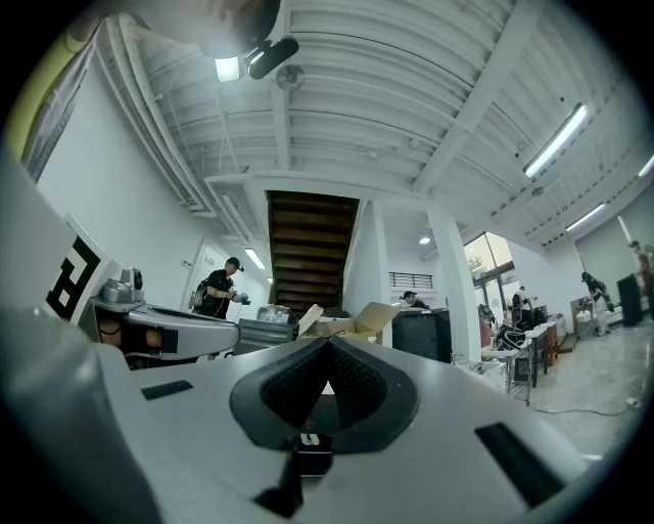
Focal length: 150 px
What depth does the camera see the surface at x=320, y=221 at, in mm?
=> The surface at x=320, y=221 sits 2156 millimeters from the camera.
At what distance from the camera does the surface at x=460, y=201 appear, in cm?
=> The surface at x=460, y=201 sits 186.2 centimeters from the camera.
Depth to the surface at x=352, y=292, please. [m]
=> From where the picture was taken, the surface at x=352, y=292 is about 2.478 meters away.
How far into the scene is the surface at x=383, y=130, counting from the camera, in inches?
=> The surface at x=383, y=130 has a depth from the camera of 48.7 inches.
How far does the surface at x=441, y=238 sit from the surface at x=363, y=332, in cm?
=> Straight-line distance, the surface at x=363, y=332 to the surface at x=441, y=238: 146.3 centimeters.
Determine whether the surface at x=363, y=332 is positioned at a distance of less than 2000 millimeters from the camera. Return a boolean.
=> true
